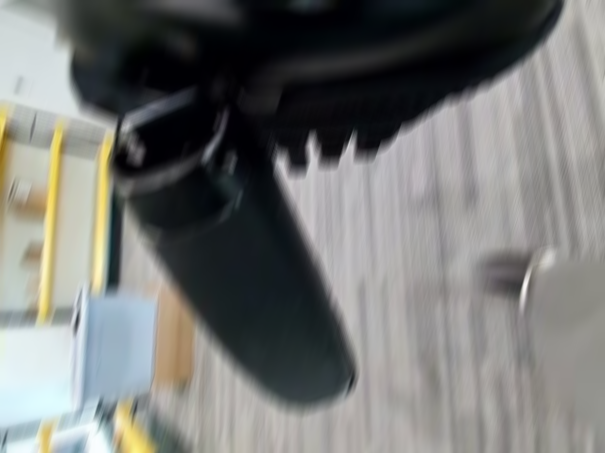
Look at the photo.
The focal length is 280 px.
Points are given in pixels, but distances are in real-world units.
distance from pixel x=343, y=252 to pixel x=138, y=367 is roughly 1168 millimeters
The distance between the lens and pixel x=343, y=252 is 815 millimeters.
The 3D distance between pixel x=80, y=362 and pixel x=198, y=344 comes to 467 millimeters.
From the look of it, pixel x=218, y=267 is 62 millimeters from the camera.
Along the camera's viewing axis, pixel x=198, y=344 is 1398 millimeters out.
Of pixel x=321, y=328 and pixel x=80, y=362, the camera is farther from pixel x=80, y=362.
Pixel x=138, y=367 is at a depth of 1338 millimeters.
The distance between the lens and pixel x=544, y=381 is 462 millimeters.
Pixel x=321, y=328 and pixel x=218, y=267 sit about 36 millimeters from each other.
